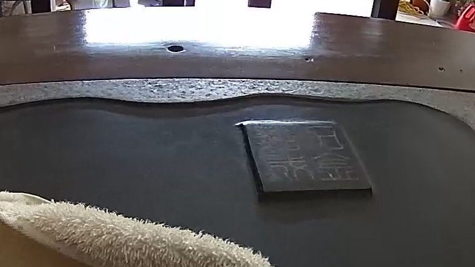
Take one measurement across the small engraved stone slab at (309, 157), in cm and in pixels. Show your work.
Real size ≈ 9.2 cm
Edges: (249, 160), (357, 155)
Size in the image = √((357 - 249)² + (160 - 155)²) = 108 px
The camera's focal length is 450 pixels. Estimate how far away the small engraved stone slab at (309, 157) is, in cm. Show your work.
Distance = focal length × real size / size in the image = 450 × 9.2 / 108 = 38.3 cm
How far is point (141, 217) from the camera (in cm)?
29.4
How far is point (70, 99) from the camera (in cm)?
38.9
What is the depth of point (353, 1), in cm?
289.9
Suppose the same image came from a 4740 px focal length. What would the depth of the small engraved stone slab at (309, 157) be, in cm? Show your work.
Distance = focal length × real size / size in the image = 4740 × 9.2 / 108 = 403.8 cm
